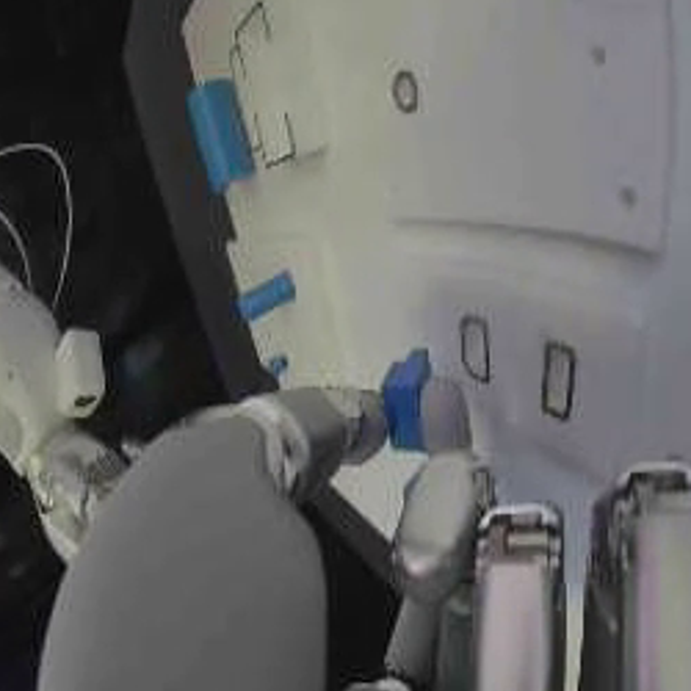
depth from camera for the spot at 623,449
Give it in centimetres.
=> The spot at 623,449 appears at a camera distance of 10.6 centimetres.
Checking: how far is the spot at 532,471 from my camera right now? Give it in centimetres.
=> Relative to the camera, the spot at 532,471 sits at a depth of 15.0 centimetres.
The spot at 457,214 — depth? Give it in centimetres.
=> The camera is separated from the spot at 457,214 by 13.6 centimetres.
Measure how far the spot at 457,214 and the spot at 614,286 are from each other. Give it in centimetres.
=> The vector from the spot at 457,214 to the spot at 614,286 has a length of 5.9 centimetres.
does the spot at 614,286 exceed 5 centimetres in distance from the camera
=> yep
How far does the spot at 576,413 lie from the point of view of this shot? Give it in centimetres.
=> The spot at 576,413 appears at a camera distance of 11.7 centimetres.
